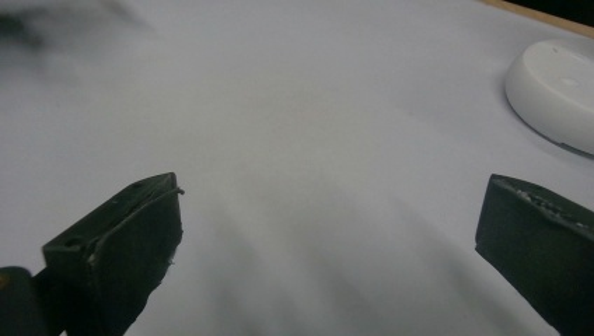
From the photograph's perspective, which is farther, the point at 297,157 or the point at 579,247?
the point at 297,157

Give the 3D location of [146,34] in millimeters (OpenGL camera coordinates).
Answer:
(-145, 129, -292)

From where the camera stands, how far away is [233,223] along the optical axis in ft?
0.51

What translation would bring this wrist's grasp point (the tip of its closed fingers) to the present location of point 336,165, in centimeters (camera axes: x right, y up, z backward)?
(1.5, 0.8, -7.0)

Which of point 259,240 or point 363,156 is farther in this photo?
point 363,156

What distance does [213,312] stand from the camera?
0.12 metres

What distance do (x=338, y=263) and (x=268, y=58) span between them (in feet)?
0.63

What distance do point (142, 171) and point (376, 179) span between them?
135mm

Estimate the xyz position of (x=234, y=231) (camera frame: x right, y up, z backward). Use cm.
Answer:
(-3.1, -3.2, -15.1)

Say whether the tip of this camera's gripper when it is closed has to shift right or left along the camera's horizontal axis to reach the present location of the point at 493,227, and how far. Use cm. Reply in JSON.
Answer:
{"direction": "right", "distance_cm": 4.5}

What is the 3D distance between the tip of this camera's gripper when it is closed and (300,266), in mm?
48

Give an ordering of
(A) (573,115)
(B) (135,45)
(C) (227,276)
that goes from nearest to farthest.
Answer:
(C) (227,276)
(A) (573,115)
(B) (135,45)

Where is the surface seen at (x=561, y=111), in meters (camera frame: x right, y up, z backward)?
(0.161, 0.034, -0.184)

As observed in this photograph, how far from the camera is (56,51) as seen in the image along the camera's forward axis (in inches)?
10.49

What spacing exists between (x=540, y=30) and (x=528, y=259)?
35.6 centimetres

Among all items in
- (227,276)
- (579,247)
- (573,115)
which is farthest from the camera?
(573,115)

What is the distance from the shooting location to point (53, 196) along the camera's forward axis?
6.40 inches

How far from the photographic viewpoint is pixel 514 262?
0.250ft

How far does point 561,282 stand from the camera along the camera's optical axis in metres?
0.07

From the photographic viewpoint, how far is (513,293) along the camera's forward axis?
0.13 meters

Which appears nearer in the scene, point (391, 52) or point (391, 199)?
point (391, 199)

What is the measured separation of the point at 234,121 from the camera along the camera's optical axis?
0.21m

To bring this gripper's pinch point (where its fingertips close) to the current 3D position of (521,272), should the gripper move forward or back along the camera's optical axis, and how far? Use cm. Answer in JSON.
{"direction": "back", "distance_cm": 3.8}

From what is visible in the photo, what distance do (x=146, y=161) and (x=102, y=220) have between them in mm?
128

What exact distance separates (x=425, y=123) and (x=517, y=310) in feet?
0.40

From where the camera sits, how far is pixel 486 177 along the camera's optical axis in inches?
7.04

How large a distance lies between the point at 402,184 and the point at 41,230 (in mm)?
189
